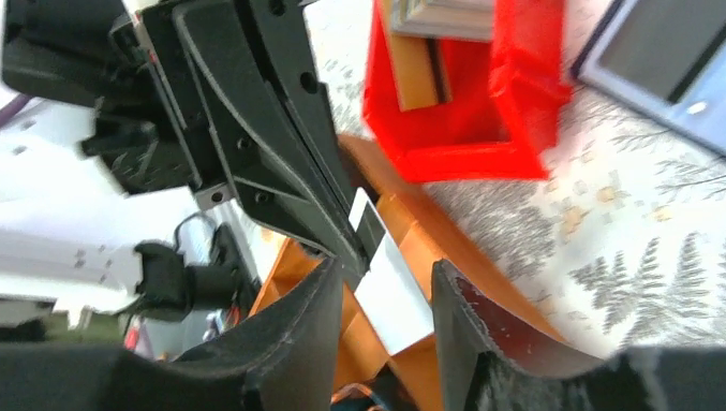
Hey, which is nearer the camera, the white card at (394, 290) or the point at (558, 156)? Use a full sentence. Looking at the white card at (394, 290) and the point at (558, 156), the camera sits closer to the white card at (394, 290).
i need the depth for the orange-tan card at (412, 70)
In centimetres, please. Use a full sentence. From the lens, the orange-tan card at (412, 70) is about 34.1cm away.
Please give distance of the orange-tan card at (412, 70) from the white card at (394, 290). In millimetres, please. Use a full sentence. The Euclidean distance from the orange-tan card at (412, 70) to the white card at (394, 290) measures 214mm.
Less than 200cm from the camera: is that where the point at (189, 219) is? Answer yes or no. Yes.
